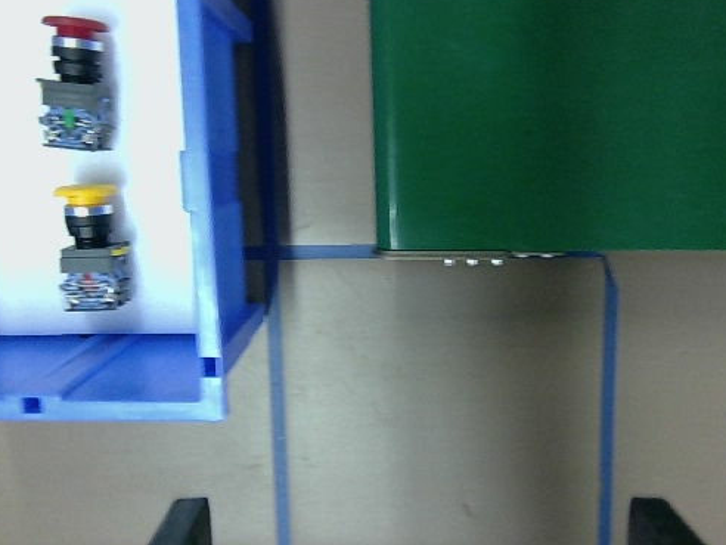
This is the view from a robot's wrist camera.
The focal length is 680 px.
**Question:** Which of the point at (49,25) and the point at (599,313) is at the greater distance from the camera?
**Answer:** The point at (599,313).

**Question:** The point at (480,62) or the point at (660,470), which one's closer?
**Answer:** The point at (480,62).

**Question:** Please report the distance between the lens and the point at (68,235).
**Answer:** ~17.9 inches.

